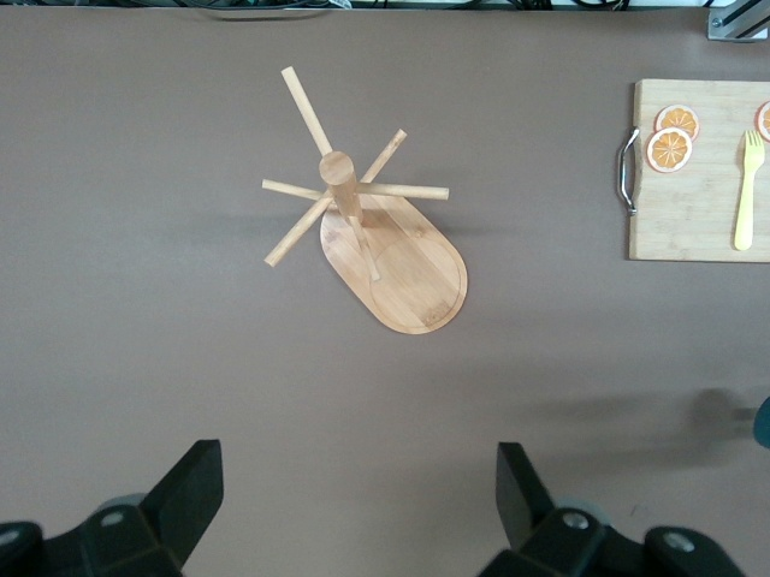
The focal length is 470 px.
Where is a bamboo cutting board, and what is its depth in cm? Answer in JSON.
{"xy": [682, 221], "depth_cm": 61.6}
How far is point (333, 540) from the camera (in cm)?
63.6
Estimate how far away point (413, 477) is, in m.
0.635
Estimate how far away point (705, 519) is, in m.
0.652
